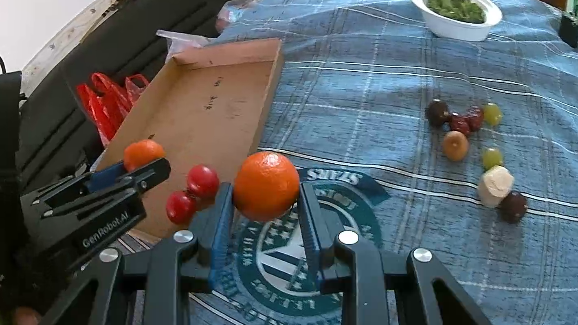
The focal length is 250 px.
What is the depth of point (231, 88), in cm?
35.5
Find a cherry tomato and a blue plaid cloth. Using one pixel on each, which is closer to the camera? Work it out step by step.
Cherry tomato: pixel (202, 183), depth: about 22.8 cm
Blue plaid cloth: pixel (365, 67), depth: about 30.2 cm
Compare the depths: 22.8 < 30.2
Answer: cherry tomato
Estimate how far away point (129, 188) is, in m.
0.139
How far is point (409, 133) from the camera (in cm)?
21.9
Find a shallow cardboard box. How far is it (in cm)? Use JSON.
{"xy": [206, 104], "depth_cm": 34.7}
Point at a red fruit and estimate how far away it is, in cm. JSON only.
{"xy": [475, 113], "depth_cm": 18.4}
